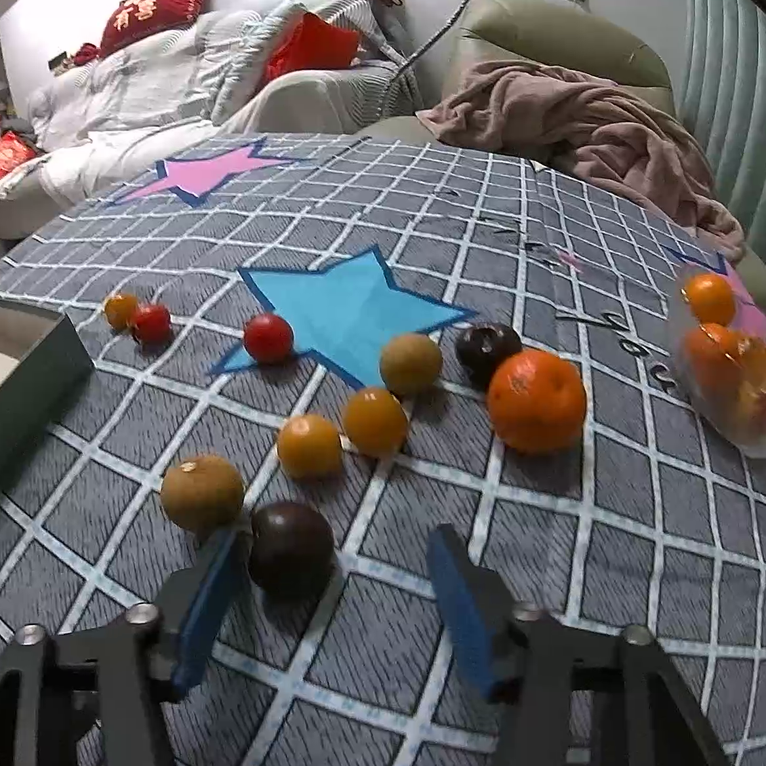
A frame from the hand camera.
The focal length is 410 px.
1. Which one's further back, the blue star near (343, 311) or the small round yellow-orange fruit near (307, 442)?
blue star
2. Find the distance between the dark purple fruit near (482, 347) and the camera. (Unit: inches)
5.8
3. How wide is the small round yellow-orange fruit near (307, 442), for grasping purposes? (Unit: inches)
0.8
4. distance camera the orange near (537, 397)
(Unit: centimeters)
12.3
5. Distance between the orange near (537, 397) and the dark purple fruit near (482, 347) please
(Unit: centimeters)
3.5
